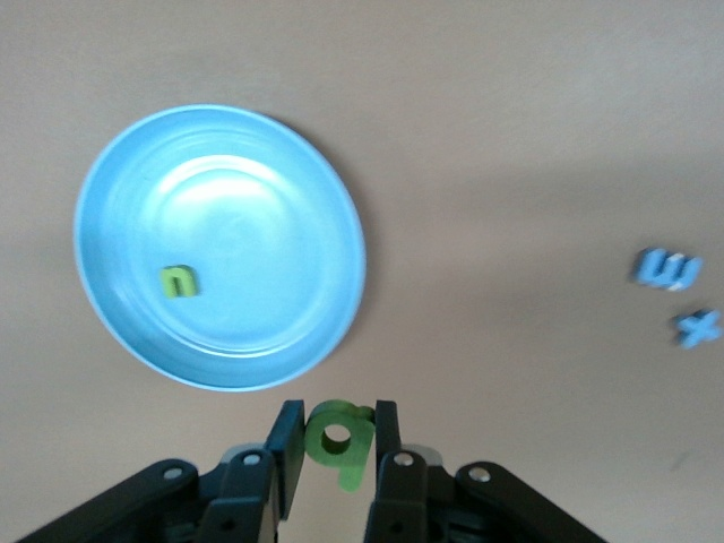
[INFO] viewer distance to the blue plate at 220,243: 12 in
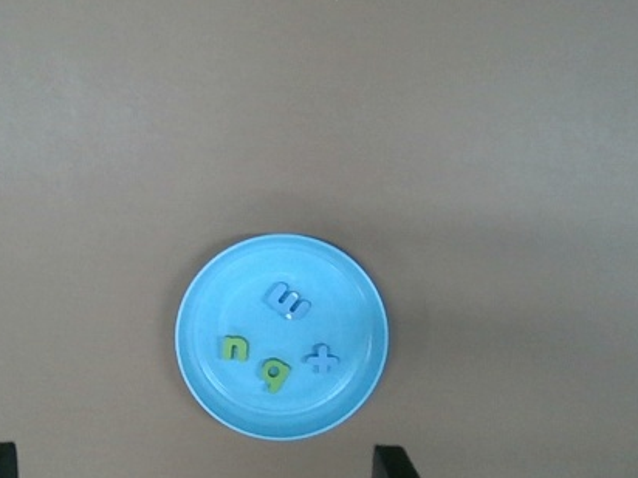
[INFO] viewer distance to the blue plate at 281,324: 23 in
